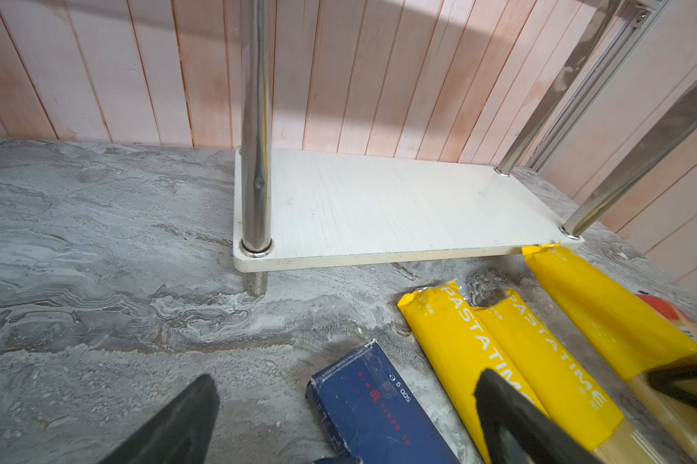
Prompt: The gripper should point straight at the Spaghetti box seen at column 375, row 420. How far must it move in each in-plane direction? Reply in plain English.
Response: Move 2.4 centimetres right and 11.5 centimetres down to align with the Spaghetti box.

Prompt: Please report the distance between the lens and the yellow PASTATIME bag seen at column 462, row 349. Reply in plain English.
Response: Maybe 27.0 centimetres.

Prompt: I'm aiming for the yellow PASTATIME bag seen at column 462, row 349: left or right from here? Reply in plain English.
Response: The yellow PASTATIME bag seen at column 462, row 349? right.

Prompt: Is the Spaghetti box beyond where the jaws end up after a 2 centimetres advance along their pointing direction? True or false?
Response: True

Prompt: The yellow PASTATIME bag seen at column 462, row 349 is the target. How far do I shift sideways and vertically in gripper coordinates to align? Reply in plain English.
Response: To center the yellow PASTATIME bag seen at column 462, row 349 on the tool axis, the gripper moves 12.2 centimetres right and 13.0 centimetres down.

